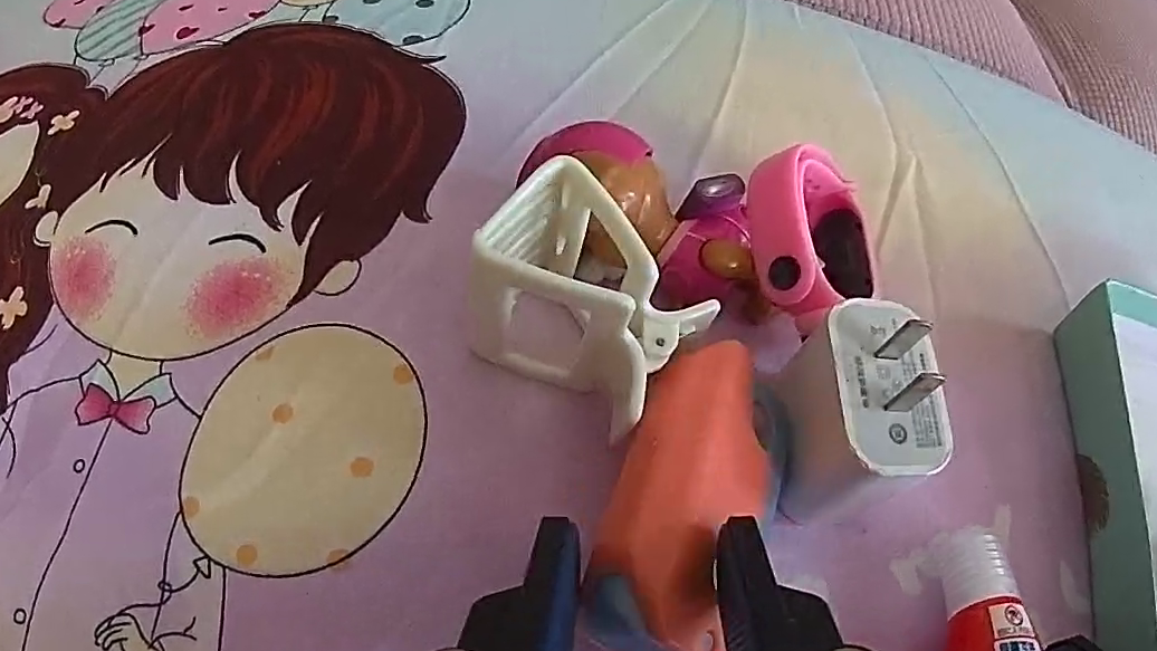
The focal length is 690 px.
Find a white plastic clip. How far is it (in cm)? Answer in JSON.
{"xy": [528, 247], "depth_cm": 13.7}
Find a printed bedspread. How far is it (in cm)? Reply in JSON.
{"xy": [137, 237], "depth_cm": 16.0}
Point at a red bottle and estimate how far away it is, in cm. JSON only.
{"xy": [993, 635], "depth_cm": 13.4}
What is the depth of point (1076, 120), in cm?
30.6
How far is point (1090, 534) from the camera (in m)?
0.169
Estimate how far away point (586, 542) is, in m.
0.150
